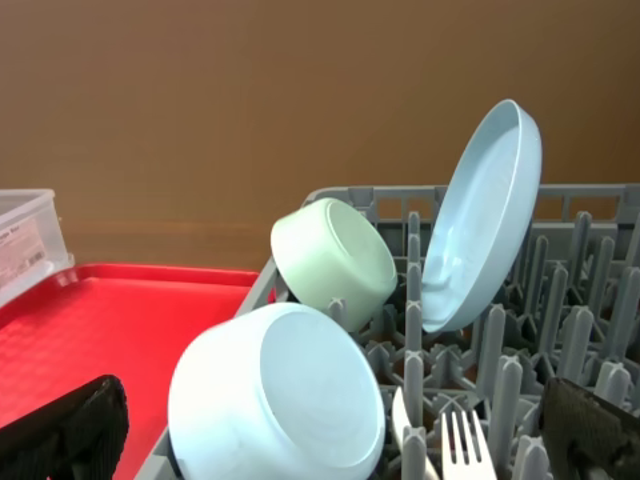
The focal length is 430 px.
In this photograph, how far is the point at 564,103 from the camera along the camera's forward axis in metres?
0.507

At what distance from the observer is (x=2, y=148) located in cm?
72.5

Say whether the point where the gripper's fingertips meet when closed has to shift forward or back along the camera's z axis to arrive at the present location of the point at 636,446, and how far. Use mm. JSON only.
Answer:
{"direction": "back", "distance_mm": 31}

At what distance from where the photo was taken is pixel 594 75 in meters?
0.488

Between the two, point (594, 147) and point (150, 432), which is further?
point (594, 147)

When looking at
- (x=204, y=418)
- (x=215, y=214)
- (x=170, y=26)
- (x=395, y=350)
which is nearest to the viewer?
(x=204, y=418)

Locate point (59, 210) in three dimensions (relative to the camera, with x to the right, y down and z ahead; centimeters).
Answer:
(-44.9, -5.2, 75.6)

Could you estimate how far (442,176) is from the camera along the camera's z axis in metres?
0.578

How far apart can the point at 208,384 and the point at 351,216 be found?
0.683 feet

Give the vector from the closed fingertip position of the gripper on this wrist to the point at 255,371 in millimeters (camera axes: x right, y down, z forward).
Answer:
(-32, 25, 101)

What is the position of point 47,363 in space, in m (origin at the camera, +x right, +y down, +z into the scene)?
(-0.251, 0.114, 0.404)

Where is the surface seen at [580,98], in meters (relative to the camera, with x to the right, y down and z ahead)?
(0.311, -0.169, 0.501)

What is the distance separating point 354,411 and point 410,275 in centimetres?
19.9

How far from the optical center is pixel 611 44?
471 mm

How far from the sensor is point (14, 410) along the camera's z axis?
35.5 cm

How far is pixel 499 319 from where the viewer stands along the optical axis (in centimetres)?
27.7

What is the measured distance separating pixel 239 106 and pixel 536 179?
1.469ft

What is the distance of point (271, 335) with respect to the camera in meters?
0.215

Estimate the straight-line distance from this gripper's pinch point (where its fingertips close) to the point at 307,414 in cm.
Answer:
11.8

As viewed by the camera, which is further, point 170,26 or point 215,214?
point 215,214

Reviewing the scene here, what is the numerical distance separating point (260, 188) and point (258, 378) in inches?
18.88

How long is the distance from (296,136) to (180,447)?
0.472 m

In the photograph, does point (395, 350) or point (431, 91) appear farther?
point (431, 91)

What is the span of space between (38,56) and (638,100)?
2.634 ft

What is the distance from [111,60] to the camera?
0.614 meters

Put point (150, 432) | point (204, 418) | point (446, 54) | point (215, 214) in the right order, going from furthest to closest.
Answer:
1. point (215, 214)
2. point (446, 54)
3. point (150, 432)
4. point (204, 418)

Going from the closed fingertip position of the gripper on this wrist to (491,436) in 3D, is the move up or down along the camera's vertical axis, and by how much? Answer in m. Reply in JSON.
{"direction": "down", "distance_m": 0.087}
